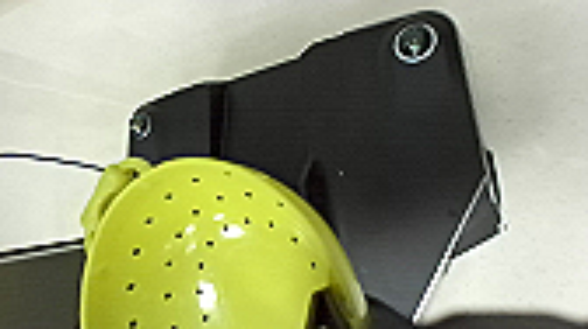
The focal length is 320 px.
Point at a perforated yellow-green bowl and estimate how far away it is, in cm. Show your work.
Position in the image: (215, 250)
Edges: (89, 243), (337, 243)
Span in the image = 337 − 89 = 248 px
True span ≈ 11.2 cm
Distance from the camera = focal length × true span ÷ span in the image = 320 × 11.2 ÷ 248 = 14.5 cm
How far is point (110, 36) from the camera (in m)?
1.088
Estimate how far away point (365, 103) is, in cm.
44.5
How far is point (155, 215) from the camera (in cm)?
15.2
